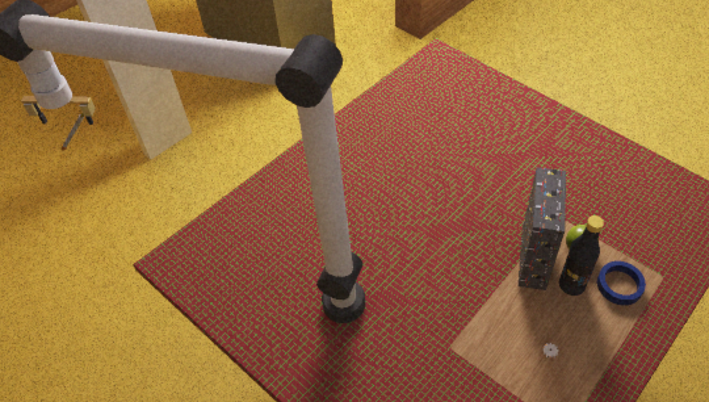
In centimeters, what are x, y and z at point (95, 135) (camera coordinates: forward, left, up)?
(270.2, 102.8, 26.0)

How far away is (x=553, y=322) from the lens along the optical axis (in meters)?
1.37

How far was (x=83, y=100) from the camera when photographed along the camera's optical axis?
4.033 feet

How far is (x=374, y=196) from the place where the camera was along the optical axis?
1.62 metres

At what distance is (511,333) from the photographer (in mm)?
1362

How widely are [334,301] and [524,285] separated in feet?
1.38

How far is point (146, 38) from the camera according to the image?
99.5cm

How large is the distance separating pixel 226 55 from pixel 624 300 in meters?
0.97

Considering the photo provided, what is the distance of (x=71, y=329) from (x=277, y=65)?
5.188ft

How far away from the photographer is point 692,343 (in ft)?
6.50

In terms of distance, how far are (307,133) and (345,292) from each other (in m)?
0.42

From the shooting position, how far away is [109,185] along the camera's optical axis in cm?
253.0

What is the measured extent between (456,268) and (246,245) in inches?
19.24

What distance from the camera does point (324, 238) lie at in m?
1.20

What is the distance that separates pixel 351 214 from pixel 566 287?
1.733 ft

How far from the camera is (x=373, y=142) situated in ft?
5.68

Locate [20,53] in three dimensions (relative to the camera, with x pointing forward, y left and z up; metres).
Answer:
(1.093, 0.533, 0.237)

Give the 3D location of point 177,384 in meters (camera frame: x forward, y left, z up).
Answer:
(2.016, 0.522, -0.545)
